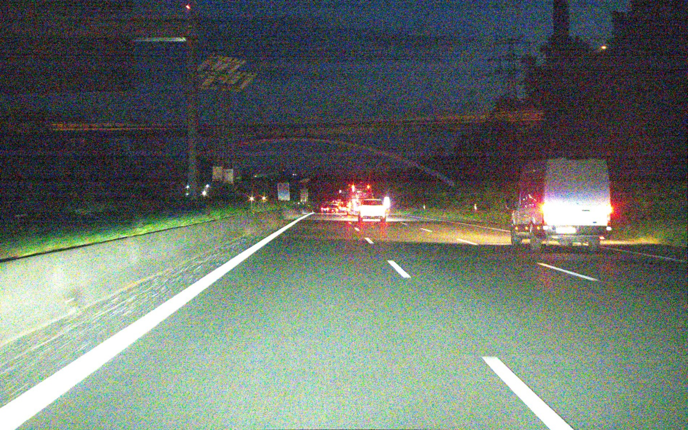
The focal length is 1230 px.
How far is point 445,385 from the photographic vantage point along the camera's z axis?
9.89m

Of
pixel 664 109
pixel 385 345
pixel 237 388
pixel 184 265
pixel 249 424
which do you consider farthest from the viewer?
pixel 664 109

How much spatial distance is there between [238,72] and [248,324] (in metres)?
38.2

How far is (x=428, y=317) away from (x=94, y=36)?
29.1 metres

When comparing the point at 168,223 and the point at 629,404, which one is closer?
the point at 629,404

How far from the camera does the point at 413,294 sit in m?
18.9

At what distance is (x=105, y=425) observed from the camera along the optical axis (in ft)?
26.4

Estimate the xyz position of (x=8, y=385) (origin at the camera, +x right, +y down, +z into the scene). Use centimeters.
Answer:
(-267, 138, 981)

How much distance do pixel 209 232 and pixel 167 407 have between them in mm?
24022

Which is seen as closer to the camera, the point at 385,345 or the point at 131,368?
the point at 131,368

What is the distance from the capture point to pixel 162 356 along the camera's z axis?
11536 millimetres

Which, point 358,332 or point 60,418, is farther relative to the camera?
point 358,332

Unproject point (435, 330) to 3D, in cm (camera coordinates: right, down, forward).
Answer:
(108, 137, 1404)

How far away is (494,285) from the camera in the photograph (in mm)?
21119

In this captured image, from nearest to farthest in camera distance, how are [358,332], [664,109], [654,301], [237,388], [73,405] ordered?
1. [73,405]
2. [237,388]
3. [358,332]
4. [654,301]
5. [664,109]

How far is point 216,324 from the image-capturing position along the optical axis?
1426 cm

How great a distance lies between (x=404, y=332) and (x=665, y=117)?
60.0m

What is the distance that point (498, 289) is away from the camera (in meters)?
19.9

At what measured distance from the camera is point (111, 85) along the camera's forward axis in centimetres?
4341

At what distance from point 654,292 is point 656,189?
43.0 m

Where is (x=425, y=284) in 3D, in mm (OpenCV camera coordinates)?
(1435, 1257, 21049)

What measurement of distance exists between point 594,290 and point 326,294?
177 inches

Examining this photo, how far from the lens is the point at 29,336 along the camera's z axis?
1290 centimetres
